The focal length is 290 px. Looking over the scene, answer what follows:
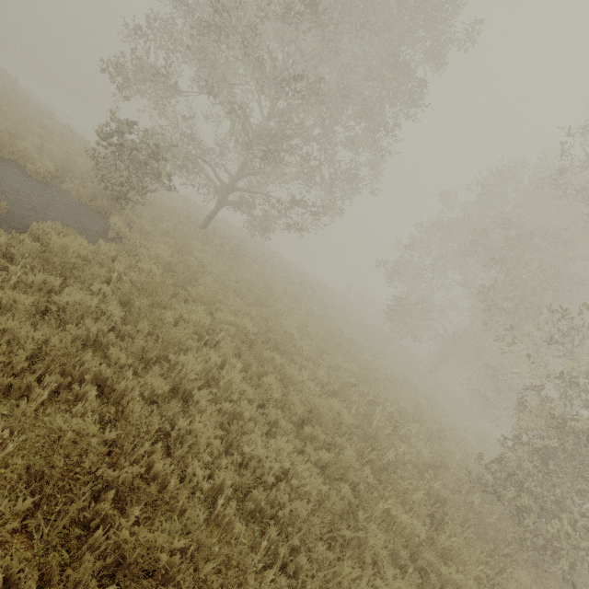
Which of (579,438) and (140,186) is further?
(140,186)

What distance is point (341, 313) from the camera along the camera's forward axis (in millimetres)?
20266

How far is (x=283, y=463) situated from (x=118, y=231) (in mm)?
8783

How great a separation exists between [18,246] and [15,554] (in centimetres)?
512

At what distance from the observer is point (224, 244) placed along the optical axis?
1484cm

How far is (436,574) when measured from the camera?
187 inches

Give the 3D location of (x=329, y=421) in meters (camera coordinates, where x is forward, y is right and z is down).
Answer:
(6.11, 0.74, 2.64)

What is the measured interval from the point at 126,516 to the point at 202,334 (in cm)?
412

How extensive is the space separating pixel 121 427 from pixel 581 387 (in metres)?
9.70

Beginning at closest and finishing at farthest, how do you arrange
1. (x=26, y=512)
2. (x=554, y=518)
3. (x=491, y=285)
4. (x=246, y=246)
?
(x=26, y=512), (x=554, y=518), (x=491, y=285), (x=246, y=246)

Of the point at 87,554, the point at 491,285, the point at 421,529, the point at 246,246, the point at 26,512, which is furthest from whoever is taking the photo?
the point at 246,246

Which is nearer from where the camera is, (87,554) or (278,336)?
(87,554)

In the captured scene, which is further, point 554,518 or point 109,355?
point 554,518

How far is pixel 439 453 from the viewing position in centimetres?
831

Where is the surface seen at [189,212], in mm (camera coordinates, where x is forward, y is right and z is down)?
(16547, -5921, -4628)

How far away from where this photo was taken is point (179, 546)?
2.61 meters

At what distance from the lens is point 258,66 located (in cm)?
924

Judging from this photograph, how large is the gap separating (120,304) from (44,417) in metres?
3.13

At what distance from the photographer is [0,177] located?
25.6 ft

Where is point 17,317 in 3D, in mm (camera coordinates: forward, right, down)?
(3723, -3496, 297)

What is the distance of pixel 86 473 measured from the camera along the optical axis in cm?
294

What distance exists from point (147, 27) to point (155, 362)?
540 inches
